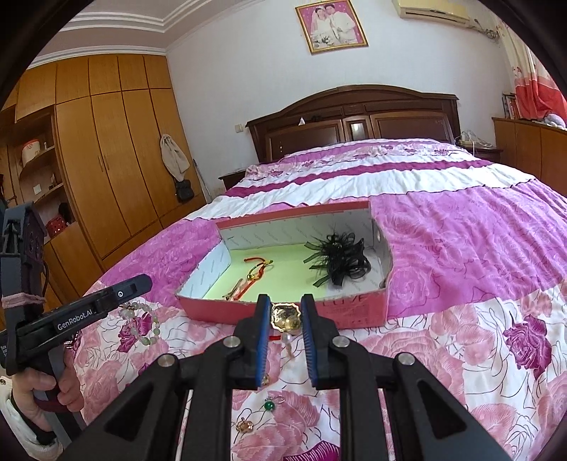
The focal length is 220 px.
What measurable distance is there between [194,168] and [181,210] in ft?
1.806

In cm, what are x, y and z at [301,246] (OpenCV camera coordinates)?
(3.0, -0.1, 36.3)

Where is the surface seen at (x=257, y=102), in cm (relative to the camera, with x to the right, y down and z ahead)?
(-26.4, -142.1, 180.0)

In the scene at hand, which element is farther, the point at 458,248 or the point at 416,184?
the point at 416,184

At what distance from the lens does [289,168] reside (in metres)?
1.356

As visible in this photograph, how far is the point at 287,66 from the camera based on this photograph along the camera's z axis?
1522 millimetres

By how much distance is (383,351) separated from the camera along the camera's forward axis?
17.3cm

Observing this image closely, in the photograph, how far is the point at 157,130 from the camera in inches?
71.14

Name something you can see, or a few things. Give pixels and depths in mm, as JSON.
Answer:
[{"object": "pink floral bed", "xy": [461, 337], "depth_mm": 145}]

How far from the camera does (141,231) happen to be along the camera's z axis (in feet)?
5.718

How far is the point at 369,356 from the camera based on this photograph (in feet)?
0.213

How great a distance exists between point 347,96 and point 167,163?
1.882m

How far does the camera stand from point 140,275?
176mm

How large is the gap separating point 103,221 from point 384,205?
78.00 inches

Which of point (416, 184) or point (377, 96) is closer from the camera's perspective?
point (416, 184)

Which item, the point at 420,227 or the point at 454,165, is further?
the point at 454,165

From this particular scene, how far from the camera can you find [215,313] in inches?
10.00

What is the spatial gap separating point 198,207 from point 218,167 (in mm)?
528
